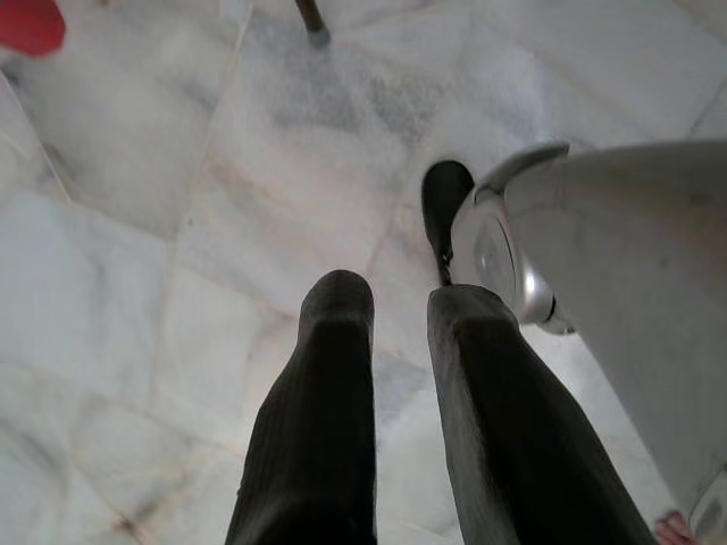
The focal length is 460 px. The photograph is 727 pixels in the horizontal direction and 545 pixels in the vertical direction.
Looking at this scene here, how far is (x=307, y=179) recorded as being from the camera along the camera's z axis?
62.0 cm

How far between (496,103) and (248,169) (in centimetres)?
33.8

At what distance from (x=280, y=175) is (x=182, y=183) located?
14.2 centimetres

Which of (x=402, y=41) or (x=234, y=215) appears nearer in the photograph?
(x=402, y=41)

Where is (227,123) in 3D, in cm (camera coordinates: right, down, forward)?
(-19.4, -20.7, 61.6)

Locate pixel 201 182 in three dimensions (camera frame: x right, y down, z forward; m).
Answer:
(-0.236, -0.131, 0.636)

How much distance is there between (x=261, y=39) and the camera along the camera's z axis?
1.932ft

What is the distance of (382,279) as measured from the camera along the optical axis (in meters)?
0.64

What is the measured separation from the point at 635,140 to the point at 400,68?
1.005 feet

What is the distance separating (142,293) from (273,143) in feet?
0.98

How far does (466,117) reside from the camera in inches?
22.90

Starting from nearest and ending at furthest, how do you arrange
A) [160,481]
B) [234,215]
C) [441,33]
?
1. [441,33]
2. [234,215]
3. [160,481]

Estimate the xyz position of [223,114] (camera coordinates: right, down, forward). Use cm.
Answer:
(-19.9, -21.9, 61.4)

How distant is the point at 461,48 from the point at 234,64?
0.966ft

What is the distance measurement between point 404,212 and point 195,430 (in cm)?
47.2

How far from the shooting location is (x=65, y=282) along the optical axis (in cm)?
69.3

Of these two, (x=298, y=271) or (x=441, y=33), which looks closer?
(x=441, y=33)

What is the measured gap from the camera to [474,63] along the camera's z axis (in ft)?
1.86

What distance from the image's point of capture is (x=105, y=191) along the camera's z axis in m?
0.66

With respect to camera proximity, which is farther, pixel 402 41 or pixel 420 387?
pixel 420 387

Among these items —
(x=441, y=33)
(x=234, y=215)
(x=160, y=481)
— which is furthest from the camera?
(x=160, y=481)

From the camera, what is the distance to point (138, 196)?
2.134 ft

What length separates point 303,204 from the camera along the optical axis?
62.7 centimetres
